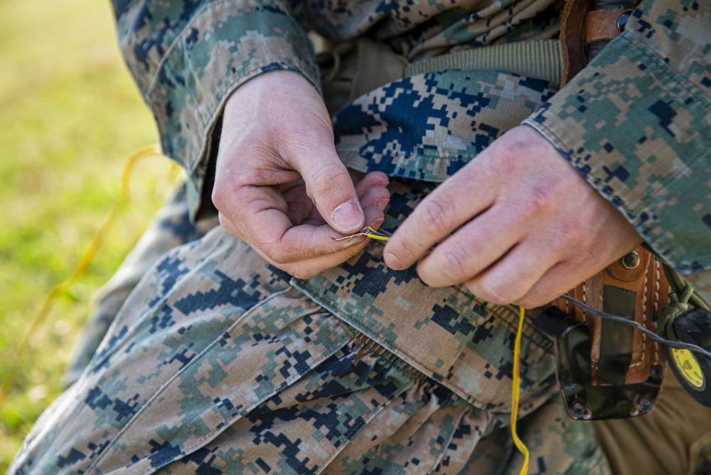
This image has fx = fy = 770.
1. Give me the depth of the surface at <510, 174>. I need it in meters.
0.462 meters.
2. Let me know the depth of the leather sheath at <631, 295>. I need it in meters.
0.531 meters.
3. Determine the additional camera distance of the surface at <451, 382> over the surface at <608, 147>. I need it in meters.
0.083 meters.
